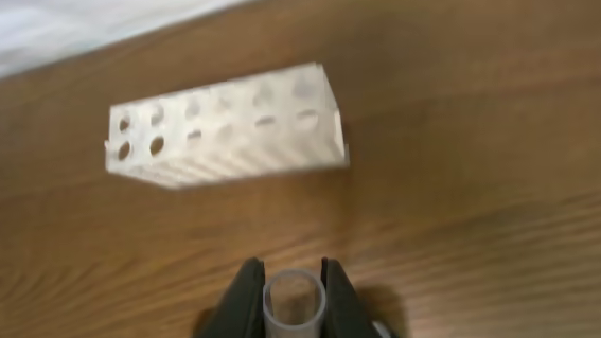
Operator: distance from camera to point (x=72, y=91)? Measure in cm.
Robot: 43.1
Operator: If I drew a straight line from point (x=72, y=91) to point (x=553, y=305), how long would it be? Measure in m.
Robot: 0.545
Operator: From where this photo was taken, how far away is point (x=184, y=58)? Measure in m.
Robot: 0.398
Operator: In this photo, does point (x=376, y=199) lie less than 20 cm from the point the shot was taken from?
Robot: No
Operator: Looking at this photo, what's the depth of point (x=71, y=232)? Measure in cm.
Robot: 38.2
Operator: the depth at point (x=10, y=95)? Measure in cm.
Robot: 45.9
